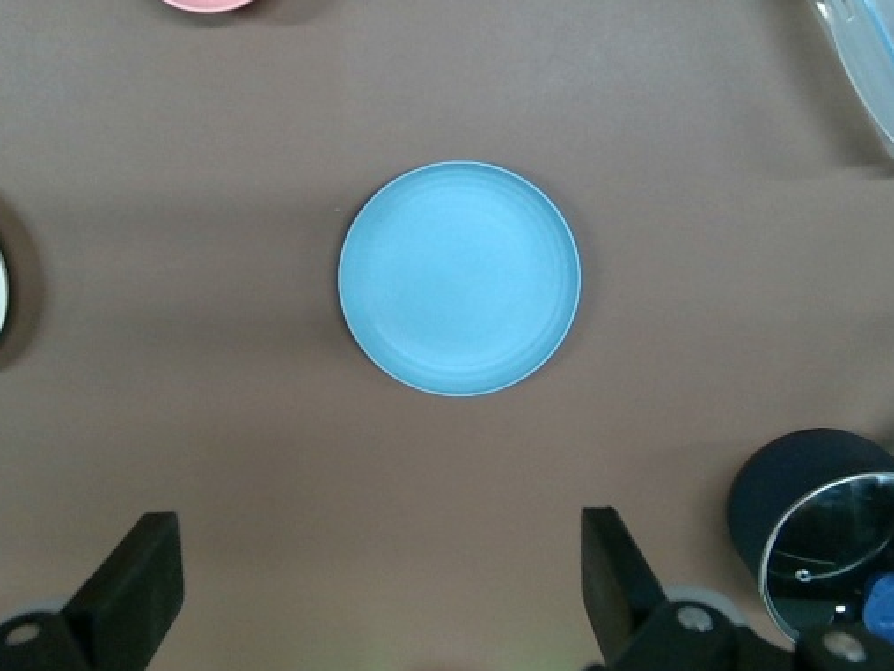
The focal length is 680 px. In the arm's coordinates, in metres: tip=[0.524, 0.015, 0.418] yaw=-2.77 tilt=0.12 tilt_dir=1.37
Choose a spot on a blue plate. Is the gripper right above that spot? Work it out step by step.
Blue plate: pixel (461, 263)
Spot straight below the gripper: (441, 236)
Error right in the picture ≈ 0.017 m
Error up in the picture ≈ -0.023 m
Picture right, in the arm's axes = (cos(yaw), sin(yaw)) = (cos(-2.77), sin(-2.77)) = (-0.932, -0.363)
Picture up, in the arm's axes = (-sin(yaw), cos(yaw)) = (0.363, -0.932)
Move = error right × picture right + error up × picture up = 0.017 × (-0.932, -0.363) + (-0.023) × (0.363, -0.932) = (-0.024, 0.015) m
New position = tip + move = (0.524, 0.015) + (-0.024, 0.015) = (0.500, 0.030) m
Distance to move = √((-0.024)² + 0.015²) = 0.028 m
Lined up (within 0.02 m)? 0.028 ≥ 0.02, so no
